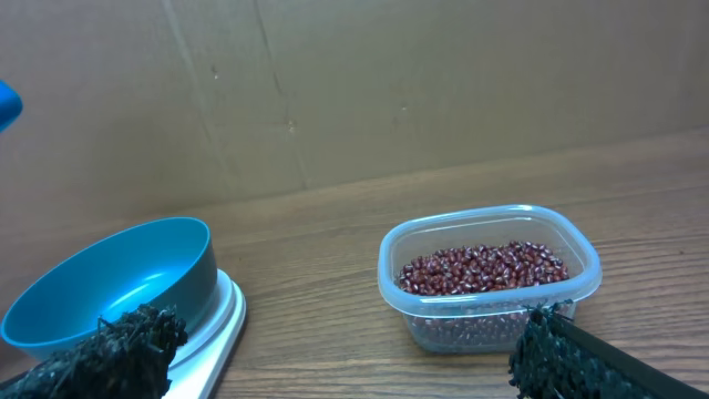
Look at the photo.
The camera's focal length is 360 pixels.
Q: Hey, the place where the bowl at pixel [471, 323] is: how would the scale at pixel [197, 365] have to move to get there, in the camera's left/right, up/down and forward/back? (in cm) Roughly is fine.
A: right 22, then up 6, then back 5
Q: Is the bowl at pixel [471, 323] narrow enough to fit in a gripper that opens to 8 centimeters? Write 1 for yes and 0 for no.
A: 0
